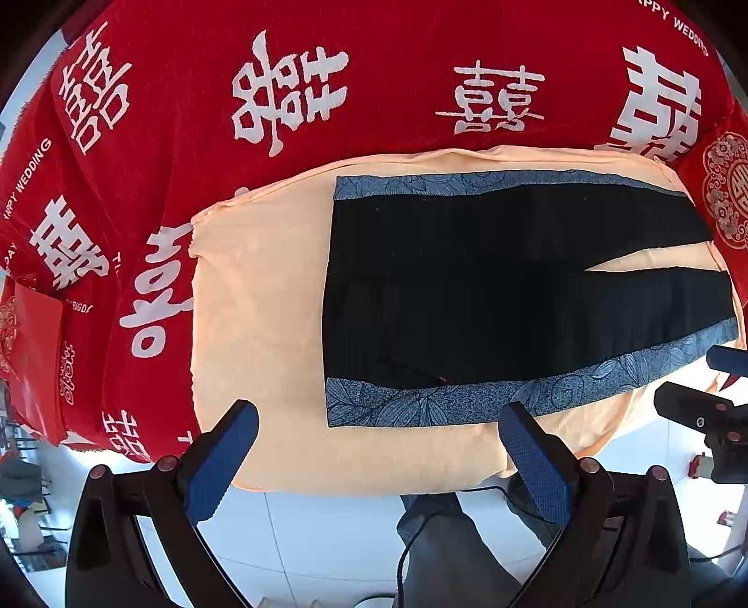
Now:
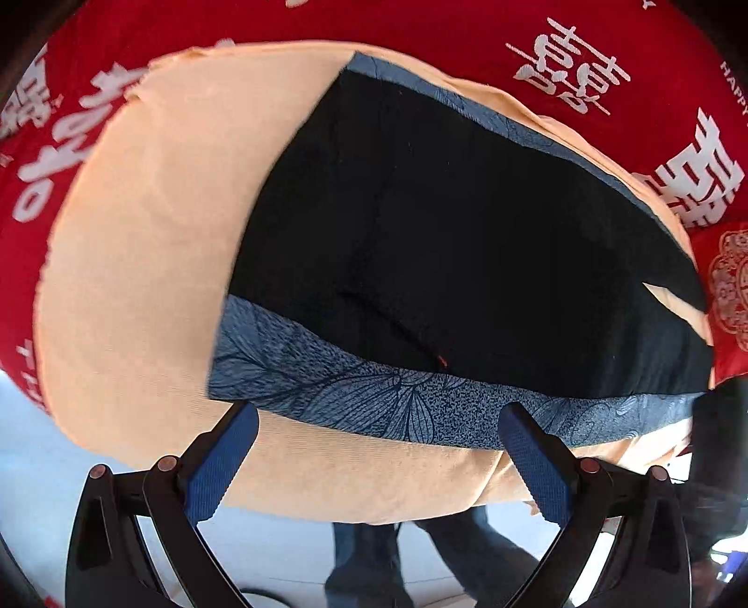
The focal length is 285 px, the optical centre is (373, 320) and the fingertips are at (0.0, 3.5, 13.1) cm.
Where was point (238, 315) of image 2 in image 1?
[334, 385]
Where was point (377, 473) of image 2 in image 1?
[426, 447]
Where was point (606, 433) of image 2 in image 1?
[591, 394]
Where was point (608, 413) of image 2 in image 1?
[583, 380]
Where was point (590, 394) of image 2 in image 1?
[556, 371]
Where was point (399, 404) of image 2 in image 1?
[421, 407]
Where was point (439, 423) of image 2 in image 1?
[448, 412]
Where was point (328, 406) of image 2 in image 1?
[387, 416]
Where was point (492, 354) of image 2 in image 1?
[473, 366]
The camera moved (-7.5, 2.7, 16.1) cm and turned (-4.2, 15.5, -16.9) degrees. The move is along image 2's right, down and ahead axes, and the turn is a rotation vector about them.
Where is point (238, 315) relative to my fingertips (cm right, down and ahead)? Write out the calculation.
Same point in image 1: (334, 385)
Lens distortion: too large to triangulate
Estimated depth ≈ 14.7 cm
Right of the camera ≈ -7.6 cm
Down from the camera ≈ -0.2 cm
Offset = (right, down, depth) - fingertips = (-7.6, -0.2, 14.7) - (0.0, 3.5, 13.1) = (-7.6, -3.7, 1.6) cm
Between the fingers? no
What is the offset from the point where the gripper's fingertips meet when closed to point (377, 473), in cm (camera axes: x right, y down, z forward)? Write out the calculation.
Same point in image 1: (426, 447)
Lens distortion: significant, but it mostly cancels in the depth
Corrected for the turn = (426, 447) rotated by (4.2, -15.5, 16.9) degrees = (314, 422)
Disparity in x = 314 - 377 = -63 px
Pixels from centre = 314 - 373 = -59 px
Depth = (focal length × move right - pixels from centre × move ahead) / disparity = (285 × (-7.5) - (-59) × 16.1) / (-63) = (-2137.5 - (-949.9)) / (-63) = -1187.6 / (-63) = 18.9 cm
Right of the camera ≈ 0.3 cm
Down from the camera ≈ 11.3 cm
Offset = (right, down, depth) - fingertips = (0.3, 11.3, 18.9) - (0.0, 3.5, 13.1) = (0.3, 7.8, 5.8) cm
Between the fingers? no
